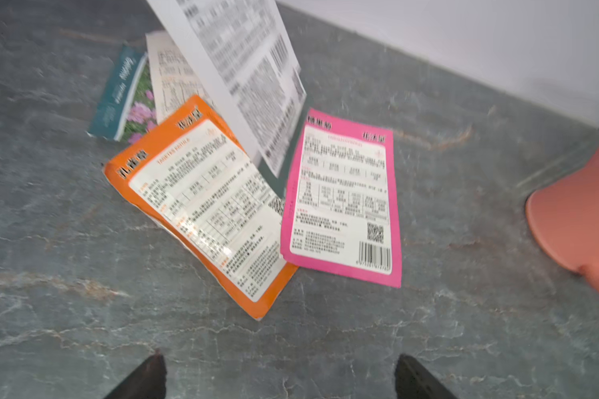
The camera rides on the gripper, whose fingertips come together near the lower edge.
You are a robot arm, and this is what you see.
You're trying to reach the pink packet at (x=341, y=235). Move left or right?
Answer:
right
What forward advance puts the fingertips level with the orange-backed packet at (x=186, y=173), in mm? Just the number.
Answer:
163
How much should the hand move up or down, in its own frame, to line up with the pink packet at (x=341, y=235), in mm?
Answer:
down 32
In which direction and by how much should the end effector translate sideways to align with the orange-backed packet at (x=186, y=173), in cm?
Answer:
left 8.1
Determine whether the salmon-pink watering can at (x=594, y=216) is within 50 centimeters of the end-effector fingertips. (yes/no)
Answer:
Yes
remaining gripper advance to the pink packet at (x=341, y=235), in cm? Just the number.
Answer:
15.2
